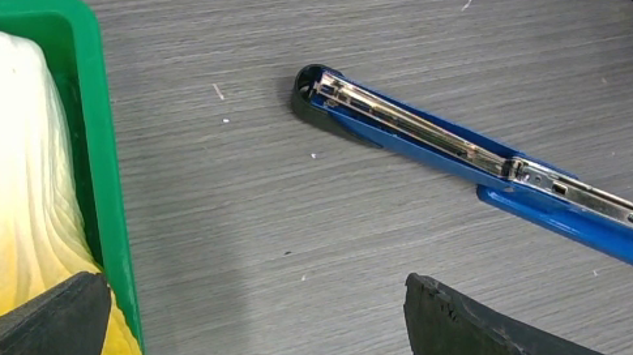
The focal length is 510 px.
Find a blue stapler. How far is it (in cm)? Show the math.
Pixel: (516, 182)
Edges: (477, 186), (497, 142)
Apparent size = √((497 - 477)² + (186 - 142)²) = 48 px
Real size ≈ 2.9 cm
Depth = focal length · real size / apparent size = 510 · 2.9 / 48 = 30.8 cm
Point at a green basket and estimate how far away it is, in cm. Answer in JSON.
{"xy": [54, 18], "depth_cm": 22.5}
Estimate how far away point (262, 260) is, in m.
0.295
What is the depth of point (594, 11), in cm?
36.2
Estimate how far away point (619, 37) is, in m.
0.364
